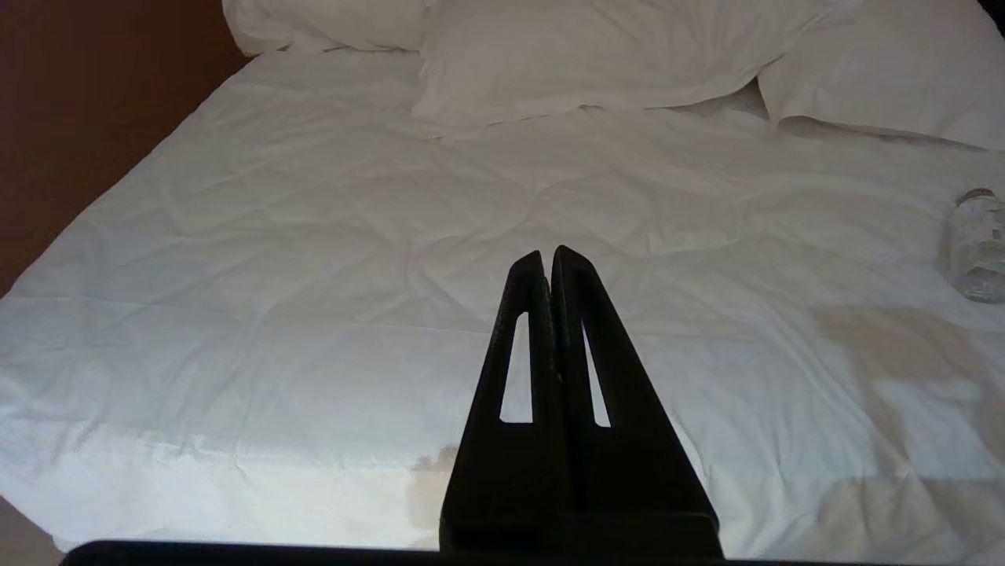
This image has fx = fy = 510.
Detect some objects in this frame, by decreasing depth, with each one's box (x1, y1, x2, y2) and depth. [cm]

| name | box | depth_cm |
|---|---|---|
| white pillow | [414, 0, 861, 126] | 90.2 |
| white pillow | [758, 0, 1005, 150] | 79.4 |
| clear glass jar | [950, 189, 1005, 303] | 61.4 |

